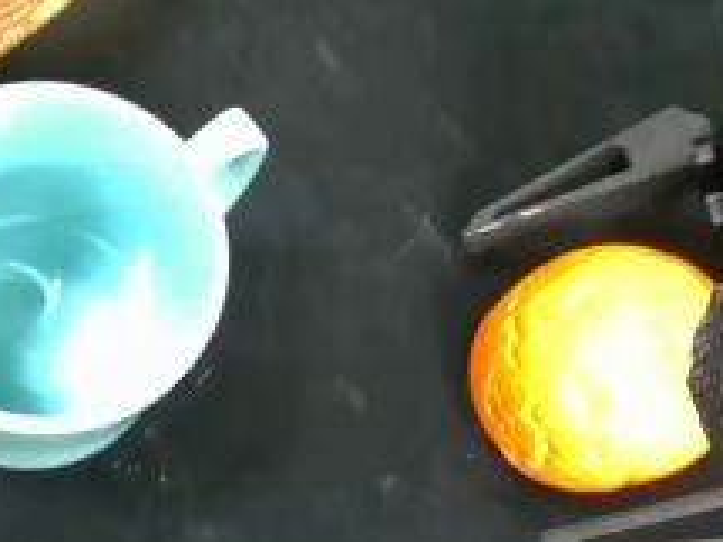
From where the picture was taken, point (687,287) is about 0.32m away.
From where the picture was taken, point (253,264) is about 0.34m away.
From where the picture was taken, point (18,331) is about 0.31m away.
